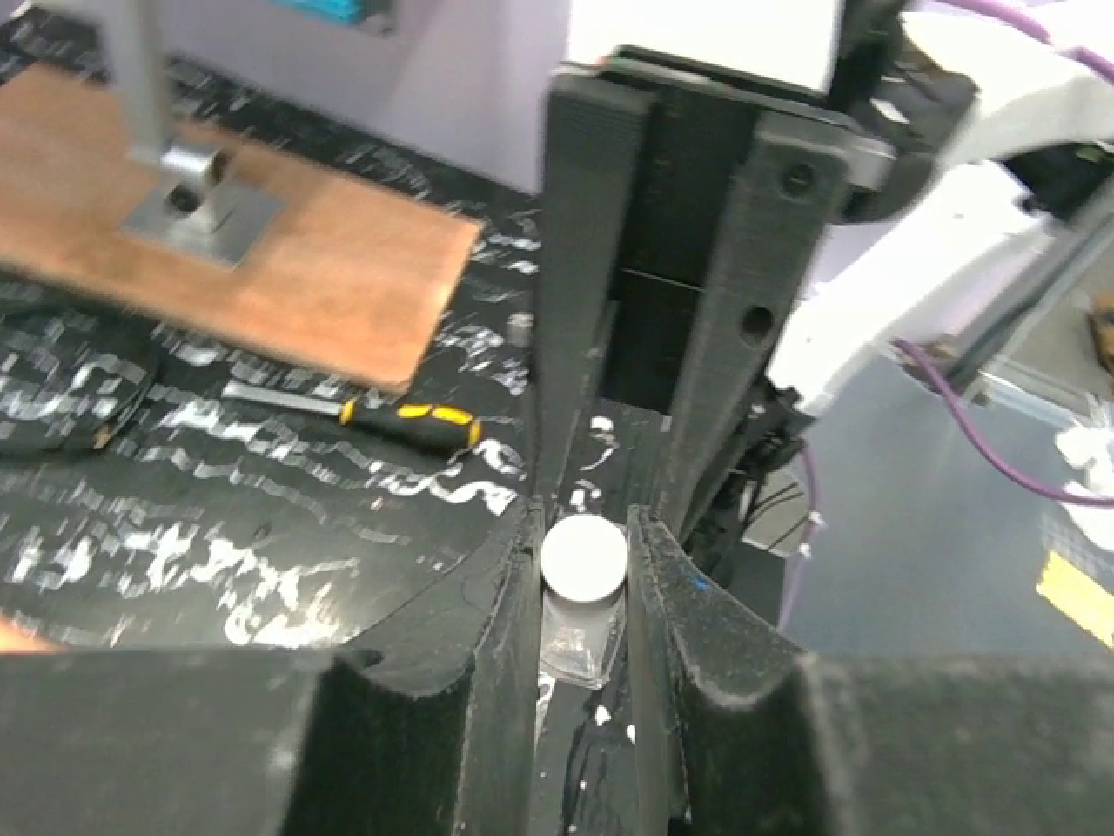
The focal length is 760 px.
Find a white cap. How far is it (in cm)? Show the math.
Pixel: (585, 549)
Endpoints: (584, 514), (584, 601)
Span in pixels = 601 - 514 = 87 px
Actual span ≈ 1.5 cm
Depth = focal length * actual span / span in pixels = 760 * 1.5 / 87 = 13.1 cm
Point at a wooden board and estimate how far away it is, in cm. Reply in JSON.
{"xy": [21, 183], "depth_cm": 61.7}
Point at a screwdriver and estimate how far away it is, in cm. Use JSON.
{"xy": [437, 427], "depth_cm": 58.2}
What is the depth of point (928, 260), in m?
0.48
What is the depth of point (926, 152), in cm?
28.7
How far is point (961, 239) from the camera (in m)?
0.47
